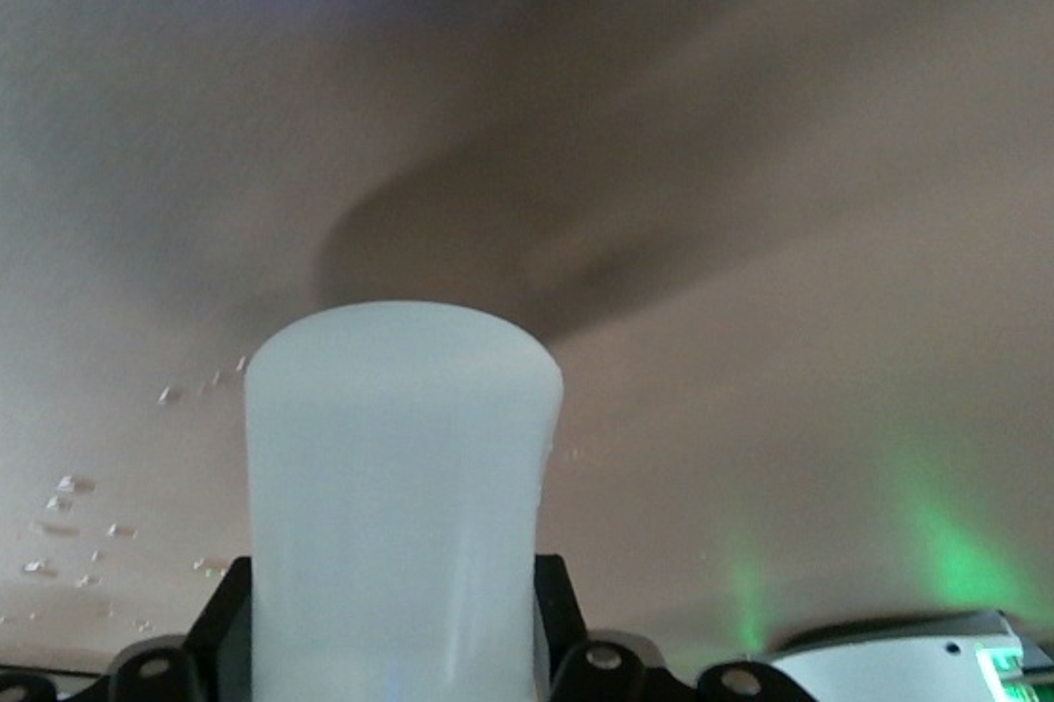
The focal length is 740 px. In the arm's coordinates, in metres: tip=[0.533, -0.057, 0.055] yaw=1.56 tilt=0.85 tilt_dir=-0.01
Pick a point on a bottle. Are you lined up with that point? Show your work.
Bottle: at (403, 430)
Spot straight below the gripper: (404, 350)
Gap right in the image ≈ 0.003 m
Gap up in the image ≈ 0.052 m (measured parallel to the ground, though from here the point appears below the landing spot)
Image right, in the arm's axes = (cos(yaw), sin(yaw)) = (cos(1.56), sin(1.56)) = (0.011, 1.000)
Image up, in the arm's axes = (-sin(yaw), cos(yaw)) = (-1.000, 0.011)
Move = gap right · image right + gap up · image up = 0.003 · (0.011, 1.000) + 0.052 · (-1.000, 0.011) = (-0.052, 0.004) m
Goal = tip + move = (0.533, -0.057) + (-0.052, 0.004) = (0.481, -0.053) m
Distance to move = √((-0.052)² + 0.004²) = 0.052 m
Lined up (within 0.02 m)? 0.052 ≥ 0.02, so no
